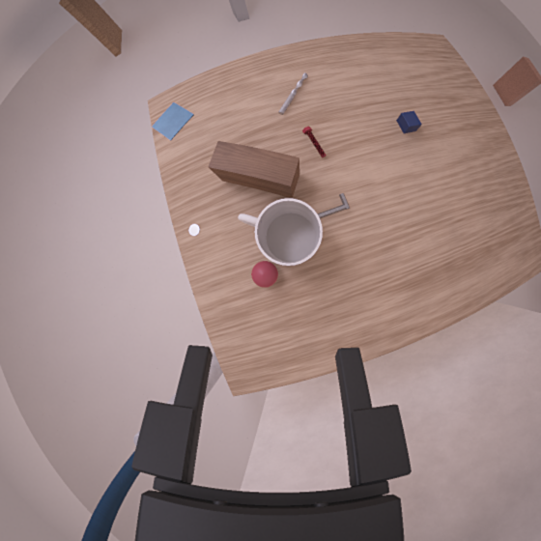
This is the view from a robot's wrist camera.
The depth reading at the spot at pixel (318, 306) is 0.41 m.
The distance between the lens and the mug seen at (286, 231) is 0.40 m.
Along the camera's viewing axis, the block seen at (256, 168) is 0.33 m out.
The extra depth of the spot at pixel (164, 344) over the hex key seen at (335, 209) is 1.04 m.
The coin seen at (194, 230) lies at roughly 0.42 m from the camera.
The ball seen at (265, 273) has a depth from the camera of 0.37 m.
